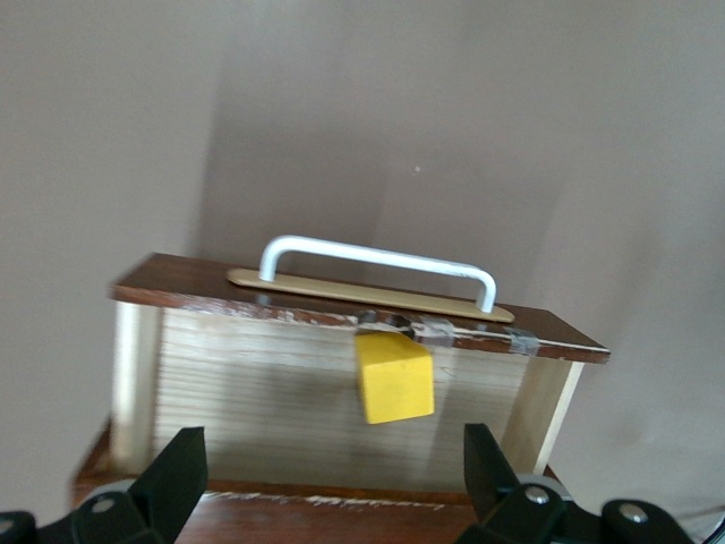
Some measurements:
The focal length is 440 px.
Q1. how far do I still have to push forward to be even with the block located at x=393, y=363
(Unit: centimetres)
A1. 13.3cm.

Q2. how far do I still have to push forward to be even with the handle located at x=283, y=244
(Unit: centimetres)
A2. 12.9cm.

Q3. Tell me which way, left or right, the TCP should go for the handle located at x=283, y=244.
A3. Left.

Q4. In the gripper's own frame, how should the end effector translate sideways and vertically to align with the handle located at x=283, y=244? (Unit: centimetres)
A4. Left by 4.1cm, up by 6.4cm.

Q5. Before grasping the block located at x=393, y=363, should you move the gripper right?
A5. Yes.

